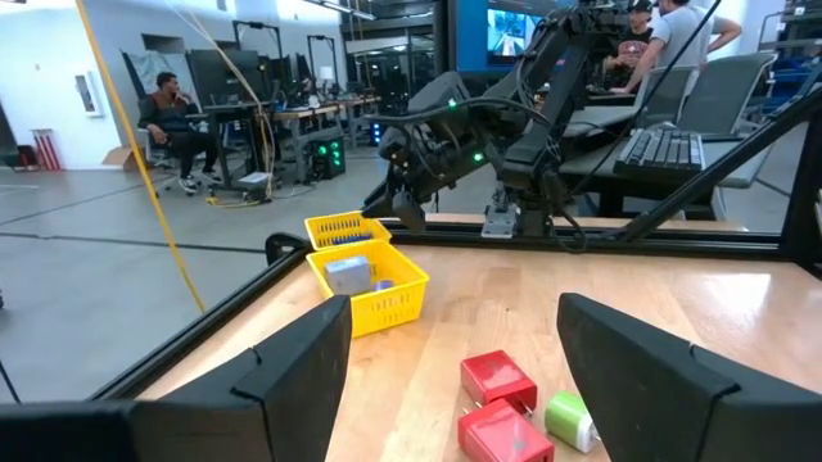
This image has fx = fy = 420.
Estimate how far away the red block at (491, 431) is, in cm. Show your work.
Physical size ≈ 5.7 cm
Edges: (459, 431), (538, 431)
Size in pixels = 538 − 459 = 79 px
Distance = focal length × physical size / size in pixels = 420 × 5.7 / 79 = 30.3 cm
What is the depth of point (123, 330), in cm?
211.9
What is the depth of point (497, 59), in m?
1.108
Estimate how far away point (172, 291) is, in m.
2.501
